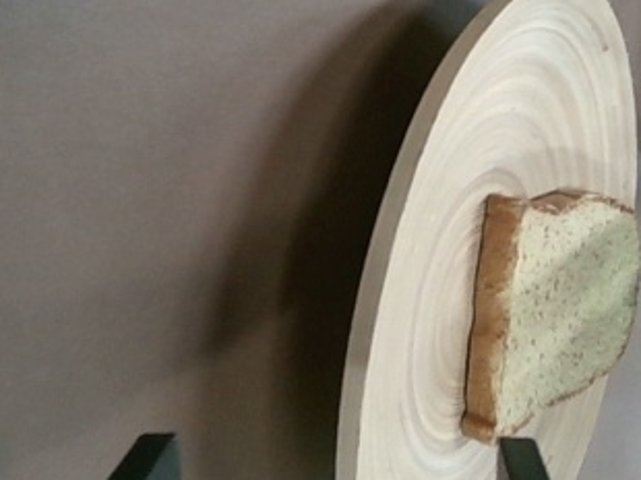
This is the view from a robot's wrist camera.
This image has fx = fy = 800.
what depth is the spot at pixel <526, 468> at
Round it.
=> 14 cm
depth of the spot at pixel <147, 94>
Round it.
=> 21 cm
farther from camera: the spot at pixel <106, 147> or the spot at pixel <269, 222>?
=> the spot at pixel <269, 222>
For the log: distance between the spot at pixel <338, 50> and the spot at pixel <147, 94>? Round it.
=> 8 cm
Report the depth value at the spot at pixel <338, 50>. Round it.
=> 27 cm
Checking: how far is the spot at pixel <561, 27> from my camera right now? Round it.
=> 33 cm
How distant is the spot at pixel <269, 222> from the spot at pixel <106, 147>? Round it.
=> 7 cm
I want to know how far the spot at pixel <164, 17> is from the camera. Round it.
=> 21 cm
